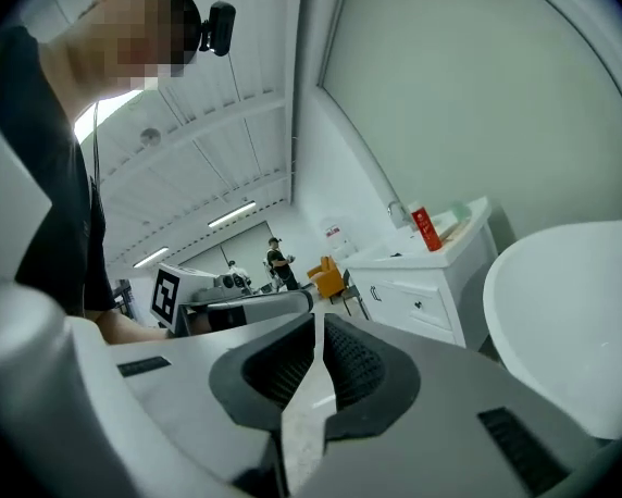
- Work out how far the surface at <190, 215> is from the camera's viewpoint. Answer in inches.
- 127.4 inches
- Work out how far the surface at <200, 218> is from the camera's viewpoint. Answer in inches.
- 131.3 inches
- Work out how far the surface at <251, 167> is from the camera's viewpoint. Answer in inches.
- 115.1 inches
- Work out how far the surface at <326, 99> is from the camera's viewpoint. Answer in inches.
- 52.5 inches
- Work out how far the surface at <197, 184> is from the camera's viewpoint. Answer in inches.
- 99.8 inches
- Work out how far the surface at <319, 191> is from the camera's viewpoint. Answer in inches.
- 103.8 inches
